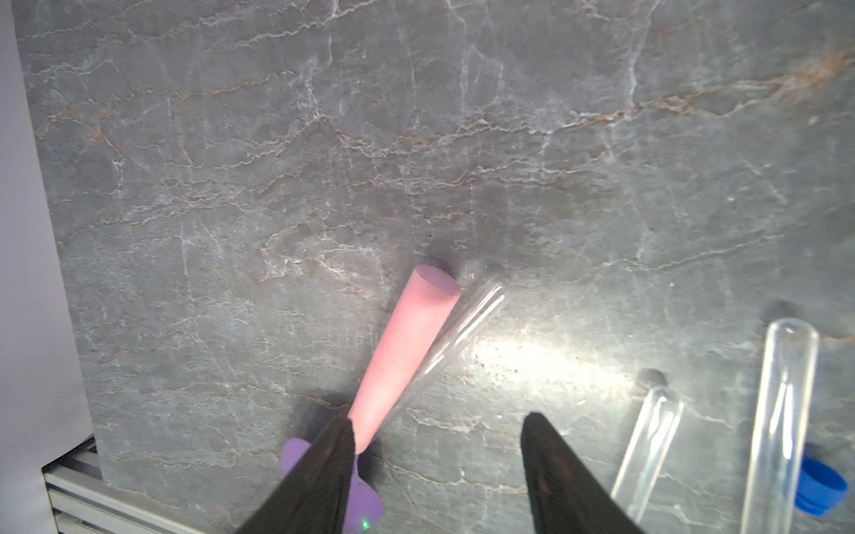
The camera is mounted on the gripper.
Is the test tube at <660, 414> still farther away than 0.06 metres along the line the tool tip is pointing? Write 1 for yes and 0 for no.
0
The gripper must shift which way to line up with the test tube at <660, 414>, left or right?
right
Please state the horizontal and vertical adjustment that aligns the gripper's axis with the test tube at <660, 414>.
right 0.113 metres; down 0.041 metres
